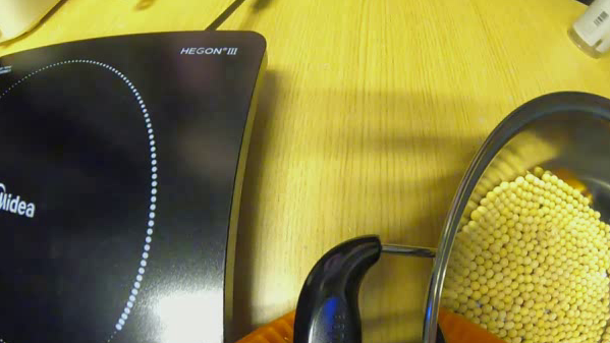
- Give me the depth of the surface at 391,13. [cm] Round it.
= 25
- depth check: the surface at 383,24 beyond the surface at 238,90?
= Yep.
- What's the spatial distance between the surface at 537,59 and the surface at 238,90? [cm] Round it.
= 28
- Could you estimate how far the surface at 523,328 is from the camera? [cm] Round it.
= 14
- How far is the surface at 523,328 located from the surface at 391,13? [cm] Round it.
= 30
- Assess if the surface at 537,59 is at a larger distance from the camera than the surface at 152,113.
= Yep.
- What's the z-distance of the surface at 376,109 from the camera? [cm] Round it.
= 21
